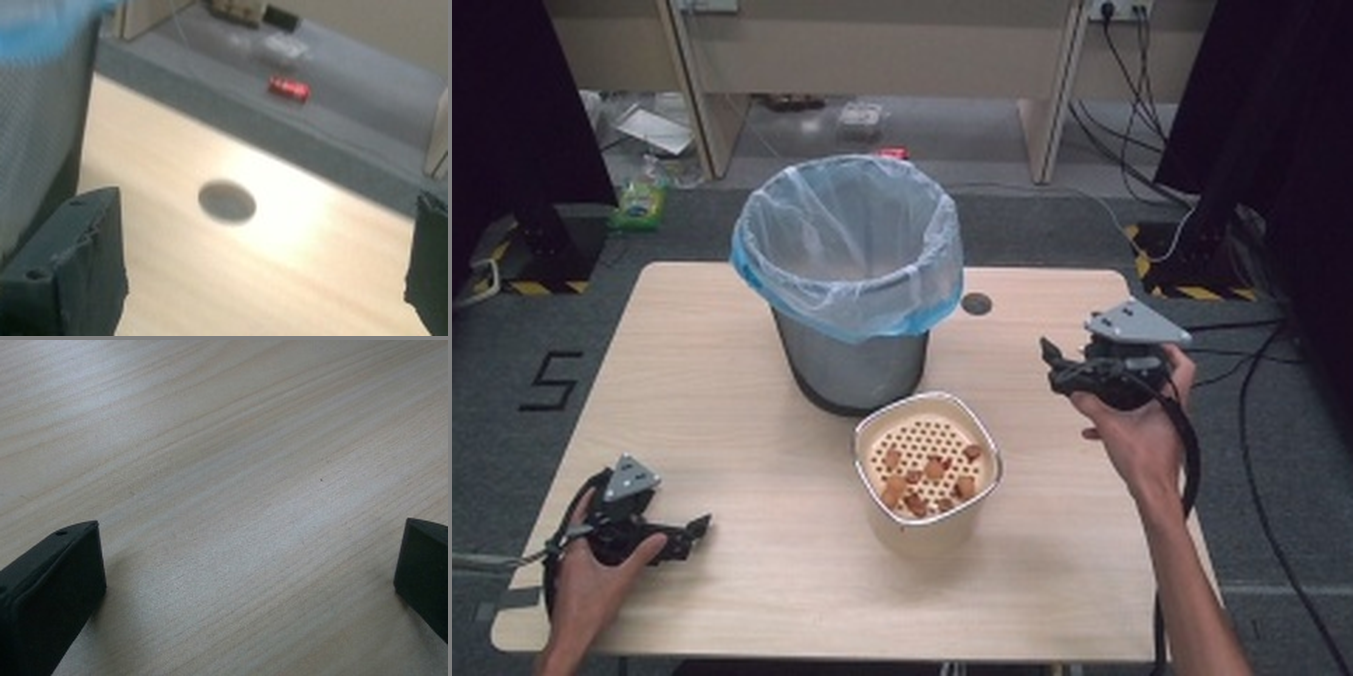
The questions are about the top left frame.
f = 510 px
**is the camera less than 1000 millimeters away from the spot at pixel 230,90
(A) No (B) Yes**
A

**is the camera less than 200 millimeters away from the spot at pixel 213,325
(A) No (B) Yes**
A

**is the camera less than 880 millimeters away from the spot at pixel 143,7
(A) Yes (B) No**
B

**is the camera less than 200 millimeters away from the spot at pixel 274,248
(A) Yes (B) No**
B

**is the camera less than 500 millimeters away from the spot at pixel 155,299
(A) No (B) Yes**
B

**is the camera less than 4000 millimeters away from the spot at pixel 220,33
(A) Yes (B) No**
A

